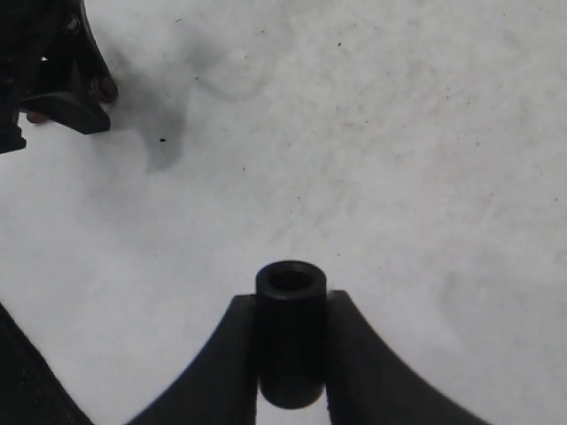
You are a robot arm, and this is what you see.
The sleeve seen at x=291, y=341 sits 10 centimeters from the camera.
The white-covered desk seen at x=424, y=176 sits 25 centimeters from the camera.
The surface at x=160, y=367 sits 26 centimeters from the camera.
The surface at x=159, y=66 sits 31 centimeters from the camera.
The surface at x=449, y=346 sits 22 centimeters from the camera.
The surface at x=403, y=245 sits 24 centimeters from the camera.
